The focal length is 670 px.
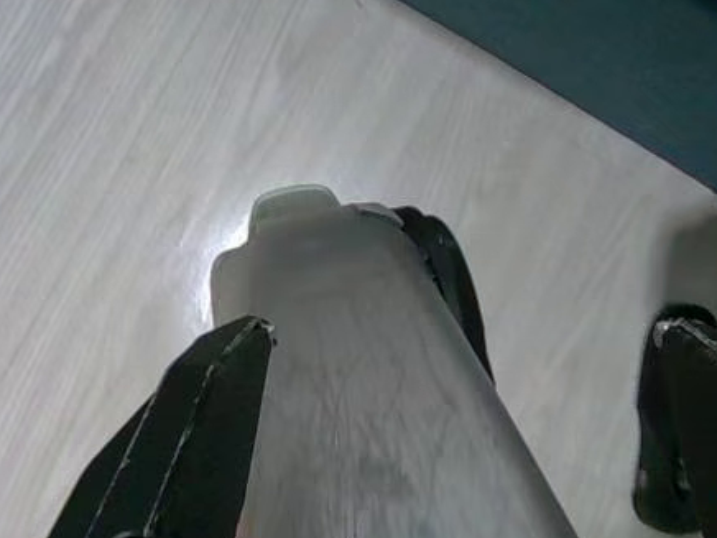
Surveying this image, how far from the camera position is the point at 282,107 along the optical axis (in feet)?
1.845

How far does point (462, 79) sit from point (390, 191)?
11.7 centimetres

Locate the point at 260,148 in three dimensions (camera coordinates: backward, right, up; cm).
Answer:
(-56.0, -7.9, 9.9)

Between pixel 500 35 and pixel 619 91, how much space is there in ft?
0.347

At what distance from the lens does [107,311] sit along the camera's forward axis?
0.548m

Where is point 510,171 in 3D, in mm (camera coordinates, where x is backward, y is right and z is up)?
(-580, 134, 85)

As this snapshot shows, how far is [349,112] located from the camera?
0.565 meters

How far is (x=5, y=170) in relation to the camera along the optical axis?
54.1 cm

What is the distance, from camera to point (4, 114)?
539mm

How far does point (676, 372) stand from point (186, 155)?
502 mm

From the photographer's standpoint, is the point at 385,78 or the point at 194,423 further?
the point at 385,78

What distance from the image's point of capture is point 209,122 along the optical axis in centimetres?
55.7

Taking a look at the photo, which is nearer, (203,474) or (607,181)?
(203,474)

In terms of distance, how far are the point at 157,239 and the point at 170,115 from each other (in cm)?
10.0

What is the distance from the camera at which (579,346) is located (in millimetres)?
577

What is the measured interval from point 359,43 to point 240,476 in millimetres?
521

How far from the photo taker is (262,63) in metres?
0.560

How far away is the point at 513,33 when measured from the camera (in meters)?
0.523

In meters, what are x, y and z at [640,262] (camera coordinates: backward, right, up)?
(-0.585, 0.255, 0.006)

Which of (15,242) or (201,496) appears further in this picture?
(15,242)

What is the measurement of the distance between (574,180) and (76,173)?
416mm
